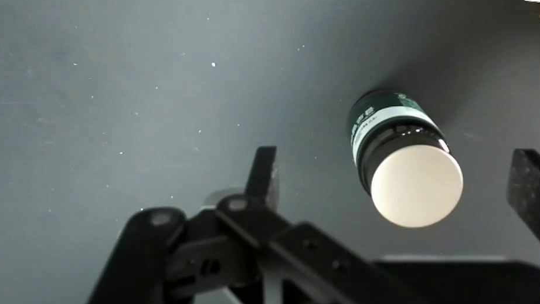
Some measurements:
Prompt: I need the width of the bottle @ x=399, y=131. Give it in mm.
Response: 62 mm

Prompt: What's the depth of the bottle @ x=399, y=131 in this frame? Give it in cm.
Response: 27.5 cm

